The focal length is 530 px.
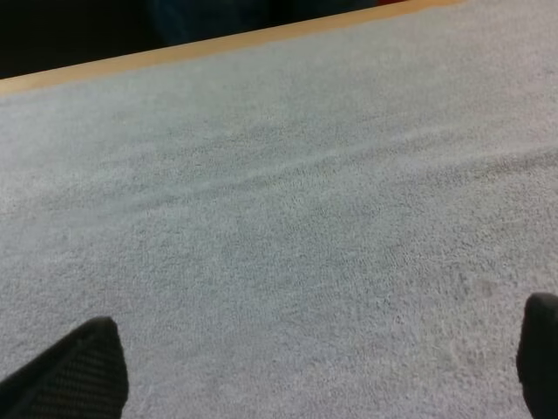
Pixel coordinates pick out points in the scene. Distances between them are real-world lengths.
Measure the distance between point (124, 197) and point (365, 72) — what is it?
12.05 inches

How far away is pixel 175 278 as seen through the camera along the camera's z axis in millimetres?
414

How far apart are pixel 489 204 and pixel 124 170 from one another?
0.334 metres

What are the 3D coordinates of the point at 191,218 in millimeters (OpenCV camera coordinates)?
(-85, 0, 459)

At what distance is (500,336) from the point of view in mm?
357

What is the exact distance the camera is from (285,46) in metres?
0.667

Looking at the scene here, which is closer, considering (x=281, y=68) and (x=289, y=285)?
(x=289, y=285)

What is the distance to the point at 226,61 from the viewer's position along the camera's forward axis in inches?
25.56

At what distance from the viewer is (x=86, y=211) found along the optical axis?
476mm

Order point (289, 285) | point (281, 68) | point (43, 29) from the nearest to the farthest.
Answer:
point (289, 285)
point (281, 68)
point (43, 29)

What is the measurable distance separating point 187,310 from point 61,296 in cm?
10.1

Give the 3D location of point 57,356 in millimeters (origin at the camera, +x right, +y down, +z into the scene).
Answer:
(-34, 20, 78)

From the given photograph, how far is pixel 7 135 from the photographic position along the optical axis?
570 mm

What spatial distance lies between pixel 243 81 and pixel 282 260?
27.8 cm

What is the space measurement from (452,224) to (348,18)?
390 millimetres

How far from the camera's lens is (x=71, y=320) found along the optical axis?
0.392 metres

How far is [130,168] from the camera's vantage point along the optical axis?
0.514 m

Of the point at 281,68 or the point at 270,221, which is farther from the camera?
the point at 281,68

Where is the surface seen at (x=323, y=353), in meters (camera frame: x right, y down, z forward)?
(0.023, 0.091, 0.357)

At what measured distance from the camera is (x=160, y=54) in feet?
2.214

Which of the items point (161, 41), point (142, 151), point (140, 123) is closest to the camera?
point (142, 151)

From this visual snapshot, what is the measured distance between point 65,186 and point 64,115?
0.411 feet

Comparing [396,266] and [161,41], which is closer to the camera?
[396,266]
